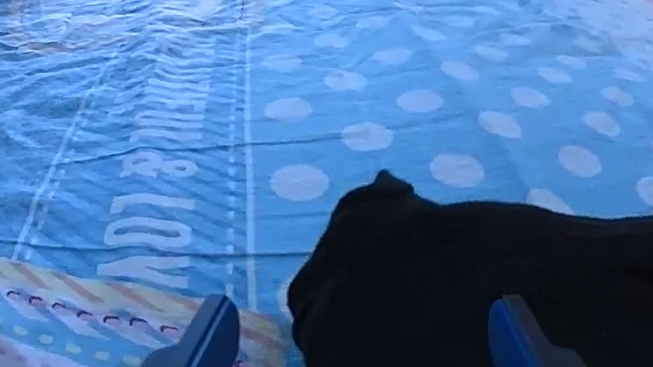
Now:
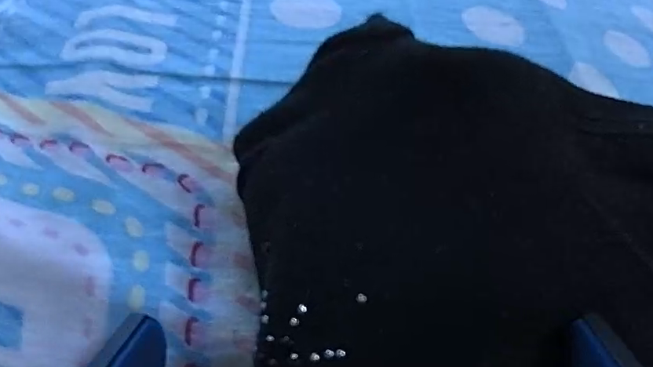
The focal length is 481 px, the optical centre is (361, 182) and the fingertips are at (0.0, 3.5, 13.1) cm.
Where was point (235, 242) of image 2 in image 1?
out of view
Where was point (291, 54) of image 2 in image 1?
[294, 226]
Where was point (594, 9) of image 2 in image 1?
[548, 127]
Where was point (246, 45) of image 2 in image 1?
[255, 222]
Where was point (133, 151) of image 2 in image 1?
[180, 322]
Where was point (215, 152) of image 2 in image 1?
[245, 318]
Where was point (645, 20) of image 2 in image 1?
[596, 125]
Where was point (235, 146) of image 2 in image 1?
[287, 301]
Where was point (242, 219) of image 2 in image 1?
[275, 366]
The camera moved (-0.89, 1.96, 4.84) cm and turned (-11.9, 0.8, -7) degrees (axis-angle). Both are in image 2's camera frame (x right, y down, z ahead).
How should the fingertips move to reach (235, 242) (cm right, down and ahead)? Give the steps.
Match in image 1: out of view, so can't triangulate
Depth ~ 13.6 cm
Right of the camera ~ -3.7 cm
Down from the camera ~ 1.8 cm
Offset = (right, down, depth) - fingertips = (-3.7, 1.8, 13.6) - (0.0, 3.5, 13.1) = (-3.7, -1.7, 0.5) cm
Is that point where the fingertips would close? maybe
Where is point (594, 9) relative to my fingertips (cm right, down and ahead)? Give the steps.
Match in image 1: (548, 127)
Lens distortion: too large to triangulate
Depth ~ 25.3 cm
Right of the camera ~ 14.1 cm
Down from the camera ~ -10.5 cm
Offset = (right, down, depth) - fingertips = (14.1, -10.5, 25.3) - (0.0, 3.5, 13.1) = (14.1, -14.0, 12.2) cm
Is that point where the fingertips would close? no
